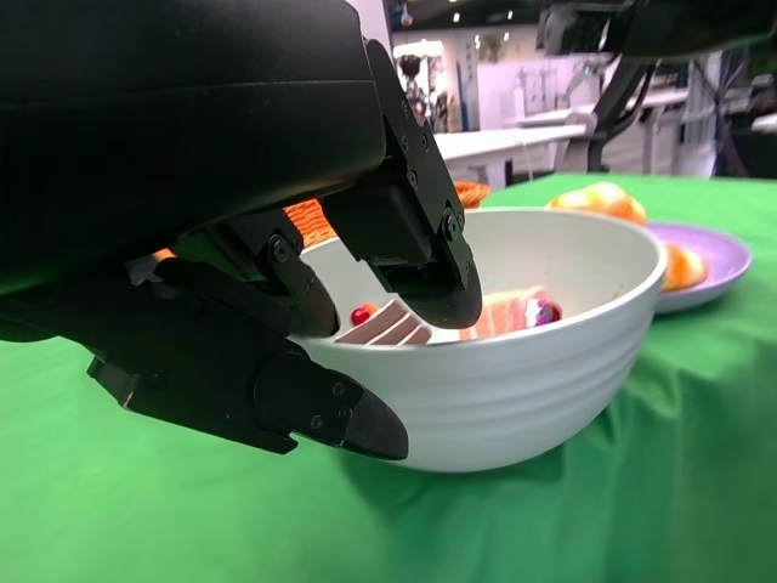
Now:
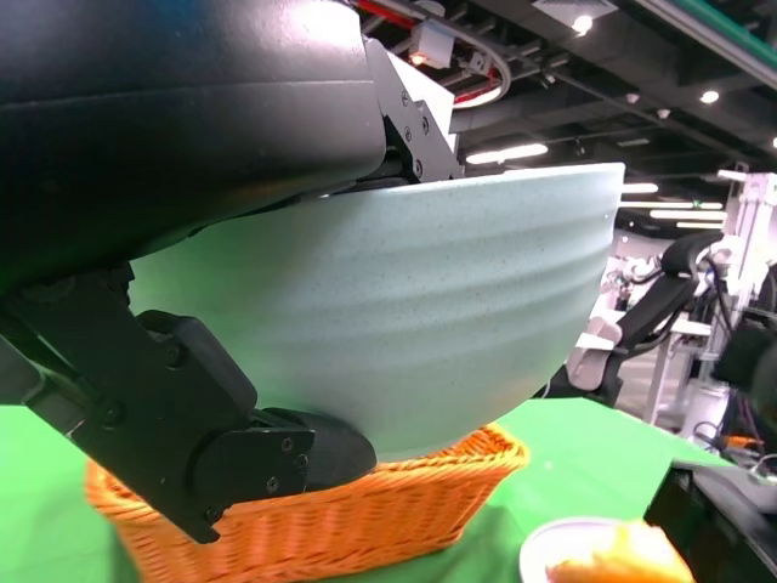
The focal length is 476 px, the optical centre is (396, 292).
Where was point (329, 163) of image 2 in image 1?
on the gripper
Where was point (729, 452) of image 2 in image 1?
hidden
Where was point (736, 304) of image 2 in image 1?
[709, 56]
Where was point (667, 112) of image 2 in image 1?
out of view
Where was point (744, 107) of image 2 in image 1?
out of view
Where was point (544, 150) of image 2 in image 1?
out of view
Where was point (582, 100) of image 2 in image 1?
out of view
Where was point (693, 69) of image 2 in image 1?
out of view
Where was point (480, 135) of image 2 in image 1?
out of view
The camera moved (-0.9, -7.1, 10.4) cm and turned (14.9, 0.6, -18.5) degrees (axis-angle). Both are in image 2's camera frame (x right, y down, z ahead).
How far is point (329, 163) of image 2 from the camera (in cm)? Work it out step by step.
Same point in image 1: it moves with the camera, so can't triangulate
Estimated depth ≈ 6.8 cm
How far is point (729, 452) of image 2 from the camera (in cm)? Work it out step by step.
Same point in image 1: hidden, so can't triangulate
Estimated depth ≈ 228.7 cm
